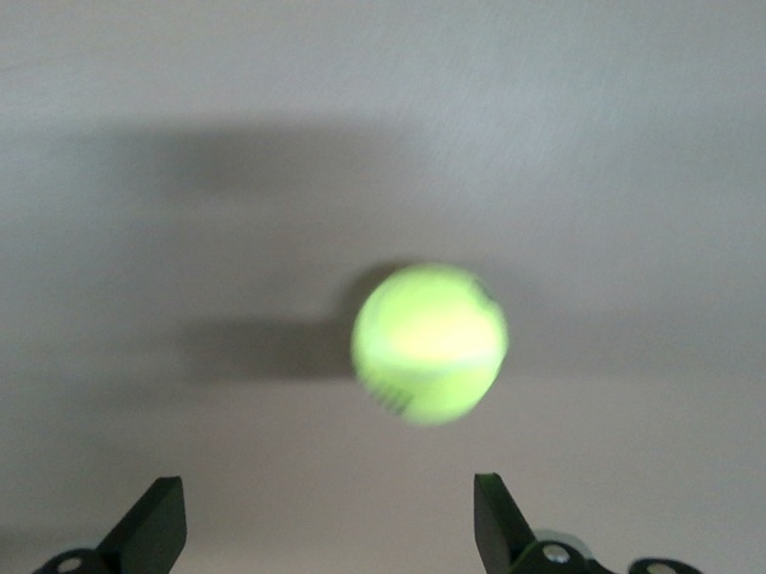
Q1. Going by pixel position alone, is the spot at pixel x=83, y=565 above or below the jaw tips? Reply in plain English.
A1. The spot at pixel x=83, y=565 appears below the jaw tips in the frame.

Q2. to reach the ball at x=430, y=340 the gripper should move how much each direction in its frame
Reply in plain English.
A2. The move that takes the tool tip to the ball at x=430, y=340, in its own frame, is 38 millimeters right, 42 millimeters up and 38 millimeters forward.

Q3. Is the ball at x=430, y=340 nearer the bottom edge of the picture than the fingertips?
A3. No.

